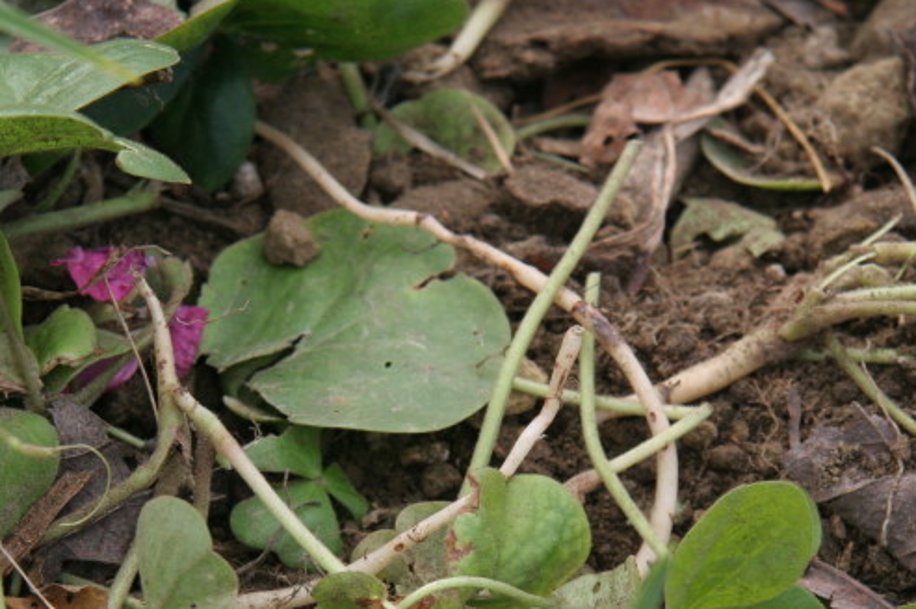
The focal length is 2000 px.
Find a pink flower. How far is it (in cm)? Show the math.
Position in the image: (181, 349)
Edges: (82, 383), (205, 325)
Span in the image = sqrt((205 - 82)^2 + (383 - 325)^2) = 136 px
Actual span ≈ 1.9 cm
Distance = focal length * actual span / span in the image = 2000 * 1.9 / 136 = 27.9 cm
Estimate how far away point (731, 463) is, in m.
0.283
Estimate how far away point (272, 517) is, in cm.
27.4
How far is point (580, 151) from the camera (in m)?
0.324
